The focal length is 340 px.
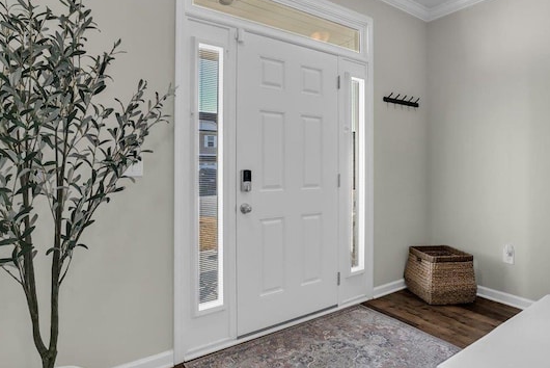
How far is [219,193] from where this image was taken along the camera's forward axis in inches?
90.3

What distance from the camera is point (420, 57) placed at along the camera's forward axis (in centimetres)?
353

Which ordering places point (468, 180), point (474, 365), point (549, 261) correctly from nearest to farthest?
point (474, 365), point (549, 261), point (468, 180)

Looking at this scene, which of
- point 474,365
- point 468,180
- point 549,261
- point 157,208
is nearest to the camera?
point 474,365

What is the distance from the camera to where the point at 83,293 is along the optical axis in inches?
71.9

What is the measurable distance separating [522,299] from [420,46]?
2554mm

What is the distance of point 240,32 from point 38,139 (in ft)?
4.70

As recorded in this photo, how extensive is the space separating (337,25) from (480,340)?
2.49m

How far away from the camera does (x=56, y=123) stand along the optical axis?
1.30 m

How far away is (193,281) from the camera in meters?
2.15

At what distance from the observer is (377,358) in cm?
218

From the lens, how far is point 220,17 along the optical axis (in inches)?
86.6

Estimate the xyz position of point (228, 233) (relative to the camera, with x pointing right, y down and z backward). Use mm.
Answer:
(-311, 329, -2302)

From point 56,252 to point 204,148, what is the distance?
42.4 inches

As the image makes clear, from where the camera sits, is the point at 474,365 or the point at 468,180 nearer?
the point at 474,365

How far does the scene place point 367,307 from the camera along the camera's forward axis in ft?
9.73

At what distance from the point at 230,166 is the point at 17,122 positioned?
4.17ft

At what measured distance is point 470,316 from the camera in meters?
2.78

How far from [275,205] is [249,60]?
1.04 m

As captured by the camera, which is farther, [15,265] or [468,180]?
[468,180]

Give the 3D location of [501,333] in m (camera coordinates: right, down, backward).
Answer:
(0.95, 0.62, -1.45)

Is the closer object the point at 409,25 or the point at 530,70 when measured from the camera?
the point at 530,70

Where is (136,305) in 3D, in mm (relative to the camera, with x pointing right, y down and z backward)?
(-799, 695, -1984)
